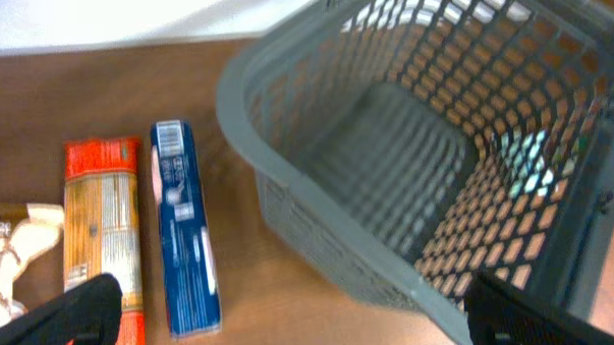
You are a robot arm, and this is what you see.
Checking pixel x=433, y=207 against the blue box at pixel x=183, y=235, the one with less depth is the blue box at pixel x=183, y=235.
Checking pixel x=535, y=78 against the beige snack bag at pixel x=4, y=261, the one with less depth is the beige snack bag at pixel x=4, y=261.
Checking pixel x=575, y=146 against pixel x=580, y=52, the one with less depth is pixel x=575, y=146.
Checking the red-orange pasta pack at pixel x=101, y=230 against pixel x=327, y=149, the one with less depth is the red-orange pasta pack at pixel x=101, y=230.
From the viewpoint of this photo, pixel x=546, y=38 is 16.8 inches away.
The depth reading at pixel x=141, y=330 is 15.1 inches.
